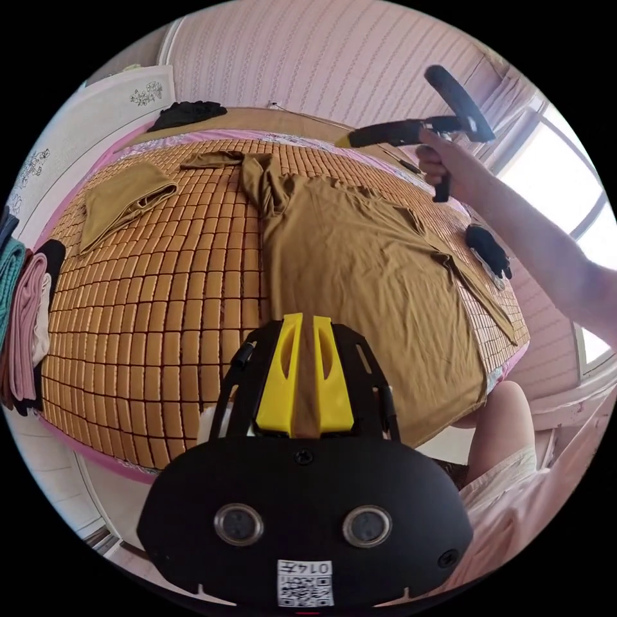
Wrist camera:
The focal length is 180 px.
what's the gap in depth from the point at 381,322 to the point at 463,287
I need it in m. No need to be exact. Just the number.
0.14

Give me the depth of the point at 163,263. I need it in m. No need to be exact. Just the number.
0.20

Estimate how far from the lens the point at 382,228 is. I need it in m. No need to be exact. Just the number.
0.38

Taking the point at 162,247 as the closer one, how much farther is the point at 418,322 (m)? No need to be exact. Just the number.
0.08

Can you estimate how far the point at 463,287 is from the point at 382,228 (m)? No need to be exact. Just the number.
0.29

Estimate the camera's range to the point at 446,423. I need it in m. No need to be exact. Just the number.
0.25

